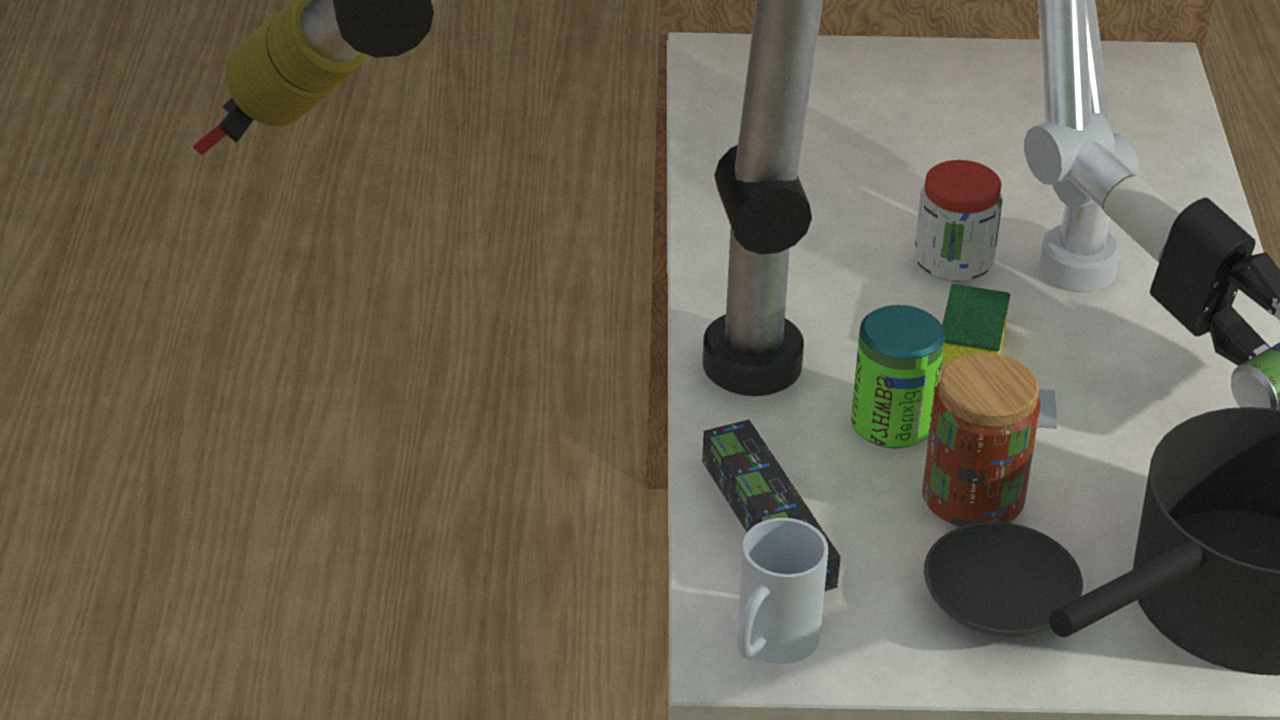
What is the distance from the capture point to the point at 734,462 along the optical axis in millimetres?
2049

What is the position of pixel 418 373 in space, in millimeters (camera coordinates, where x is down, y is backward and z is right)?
(18, -3265, -302)

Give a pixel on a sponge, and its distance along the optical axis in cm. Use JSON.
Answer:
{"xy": [974, 321], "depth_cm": 220.6}

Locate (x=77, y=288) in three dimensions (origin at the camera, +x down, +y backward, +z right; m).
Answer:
(-0.101, -3.398, -0.797)

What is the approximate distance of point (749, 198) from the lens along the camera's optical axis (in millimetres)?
2038

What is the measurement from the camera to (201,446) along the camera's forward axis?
314.1cm

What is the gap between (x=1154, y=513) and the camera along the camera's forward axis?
6.281 ft

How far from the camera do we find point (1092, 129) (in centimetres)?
220.3

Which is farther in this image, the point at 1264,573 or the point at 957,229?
the point at 957,229

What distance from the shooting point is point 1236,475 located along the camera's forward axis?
6.693 ft

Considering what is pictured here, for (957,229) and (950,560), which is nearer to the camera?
(950,560)

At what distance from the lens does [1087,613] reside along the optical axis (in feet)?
5.82

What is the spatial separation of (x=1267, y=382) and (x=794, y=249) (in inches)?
20.31

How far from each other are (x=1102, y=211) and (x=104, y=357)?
1.55 metres

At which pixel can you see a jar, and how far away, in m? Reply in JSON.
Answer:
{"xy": [958, 220], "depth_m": 2.263}

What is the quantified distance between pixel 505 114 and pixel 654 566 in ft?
3.40

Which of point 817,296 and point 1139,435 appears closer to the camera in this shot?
point 1139,435

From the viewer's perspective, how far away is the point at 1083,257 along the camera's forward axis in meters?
2.29

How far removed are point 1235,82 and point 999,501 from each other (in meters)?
2.05
